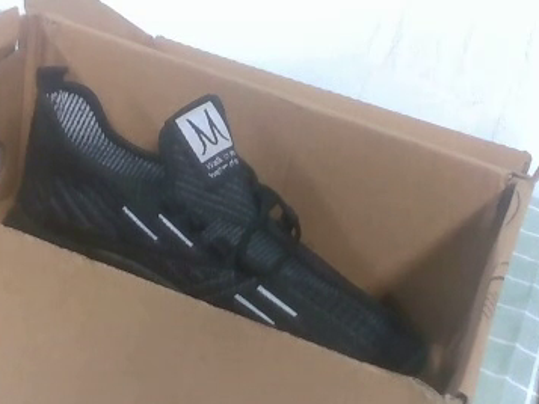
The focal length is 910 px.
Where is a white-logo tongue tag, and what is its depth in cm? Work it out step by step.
Position in the image: (201, 125)
Edges: (192, 109), (228, 167)
Size in pixels = √((228 − 192)² + (167 − 109)²) = 68 px
Real size ≈ 3.7 cm
Depth = focal length × real size ÷ size in pixels = 910 × 3.7 ÷ 68 = 49.5 cm
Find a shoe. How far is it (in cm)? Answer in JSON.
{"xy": [184, 219], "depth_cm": 50.4}
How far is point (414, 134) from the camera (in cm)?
51.8
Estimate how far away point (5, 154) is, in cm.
60.3
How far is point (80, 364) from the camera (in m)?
0.390
